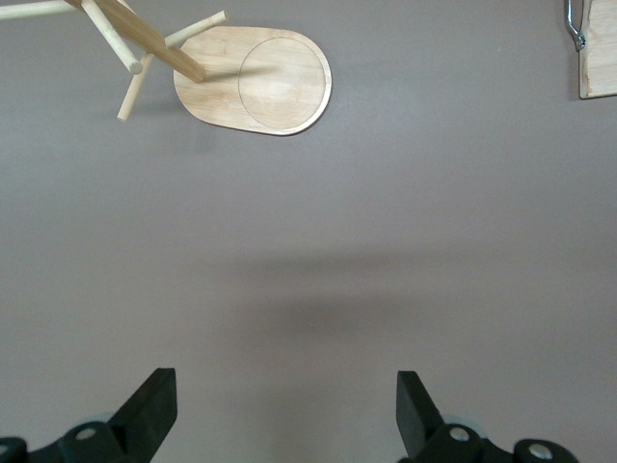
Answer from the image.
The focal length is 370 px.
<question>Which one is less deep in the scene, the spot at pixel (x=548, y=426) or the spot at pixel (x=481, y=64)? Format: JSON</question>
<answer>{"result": "spot at pixel (x=481, y=64)"}</answer>
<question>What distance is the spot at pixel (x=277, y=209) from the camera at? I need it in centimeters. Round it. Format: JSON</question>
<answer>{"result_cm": 54}</answer>
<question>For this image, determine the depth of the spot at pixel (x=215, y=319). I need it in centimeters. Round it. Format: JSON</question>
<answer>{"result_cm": 58}</answer>
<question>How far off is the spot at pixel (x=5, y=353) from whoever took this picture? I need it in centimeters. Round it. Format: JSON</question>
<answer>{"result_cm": 61}</answer>
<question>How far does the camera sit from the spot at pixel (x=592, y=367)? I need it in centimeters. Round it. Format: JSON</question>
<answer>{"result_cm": 55}</answer>
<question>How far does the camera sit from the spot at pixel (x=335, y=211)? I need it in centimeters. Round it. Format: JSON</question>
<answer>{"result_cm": 54}</answer>
